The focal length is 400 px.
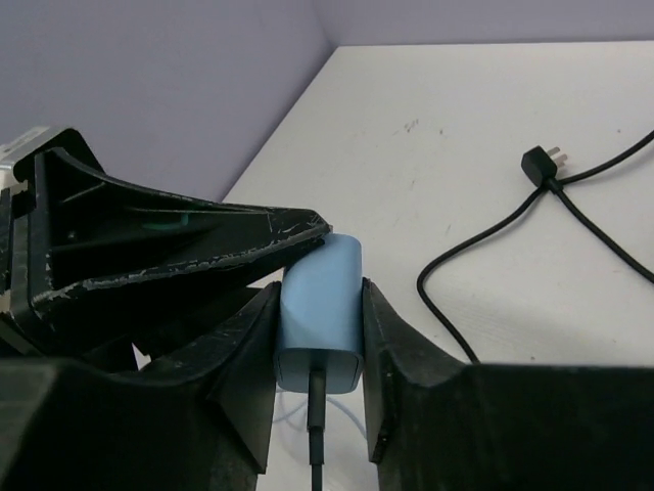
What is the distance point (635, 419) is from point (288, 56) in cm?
76.1

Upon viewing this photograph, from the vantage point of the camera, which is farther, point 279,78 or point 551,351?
point 279,78

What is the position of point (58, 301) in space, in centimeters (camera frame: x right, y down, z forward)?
(-6.8, 1.4, 9.8)

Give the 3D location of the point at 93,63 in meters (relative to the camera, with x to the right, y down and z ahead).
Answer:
(-0.290, -0.215, 0.476)

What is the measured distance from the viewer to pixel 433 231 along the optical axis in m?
0.458

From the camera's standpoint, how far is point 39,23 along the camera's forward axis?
42.8 cm

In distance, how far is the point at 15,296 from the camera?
0.324 feet

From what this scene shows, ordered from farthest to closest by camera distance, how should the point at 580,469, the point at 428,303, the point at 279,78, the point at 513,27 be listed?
1. the point at 279,78
2. the point at 513,27
3. the point at 428,303
4. the point at 580,469

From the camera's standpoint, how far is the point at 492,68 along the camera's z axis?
0.557m

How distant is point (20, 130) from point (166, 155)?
172mm

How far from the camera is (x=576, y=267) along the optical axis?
373 mm

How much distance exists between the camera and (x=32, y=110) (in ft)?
1.450

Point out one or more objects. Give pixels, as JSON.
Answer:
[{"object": "black cord", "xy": [540, 164]}]

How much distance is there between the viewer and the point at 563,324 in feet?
1.158

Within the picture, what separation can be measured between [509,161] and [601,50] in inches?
7.70

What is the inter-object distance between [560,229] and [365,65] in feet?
1.464

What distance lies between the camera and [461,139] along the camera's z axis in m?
0.512

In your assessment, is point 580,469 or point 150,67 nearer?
point 580,469
